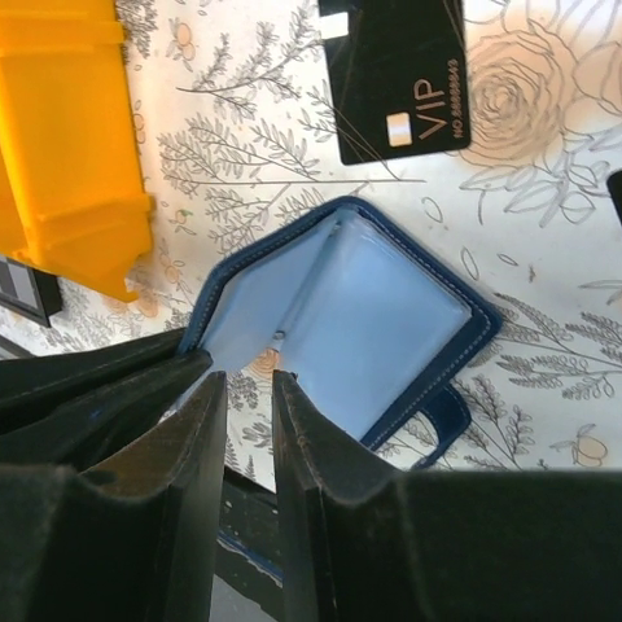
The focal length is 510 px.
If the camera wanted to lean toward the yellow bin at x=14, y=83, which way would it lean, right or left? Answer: left
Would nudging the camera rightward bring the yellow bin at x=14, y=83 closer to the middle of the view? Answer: no
